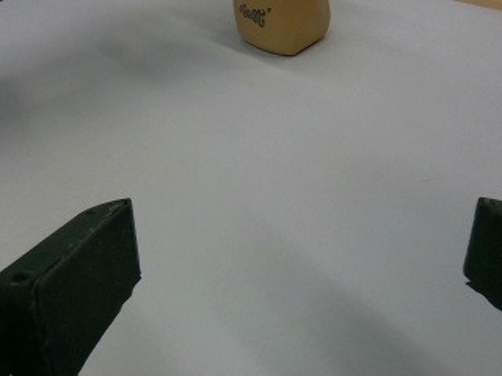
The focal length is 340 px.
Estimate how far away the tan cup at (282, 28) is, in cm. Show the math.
True size ≈ 7.7 cm
Edge pixels: (237, 28), (327, 28)
Size in the image = 327 − 237 = 90 px
Depth = focal length × true size / size in the image = 340 × 7.7 / 90 = 29.1 cm
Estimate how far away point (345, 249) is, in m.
0.163
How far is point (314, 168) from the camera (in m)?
0.200
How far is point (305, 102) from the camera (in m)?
0.243
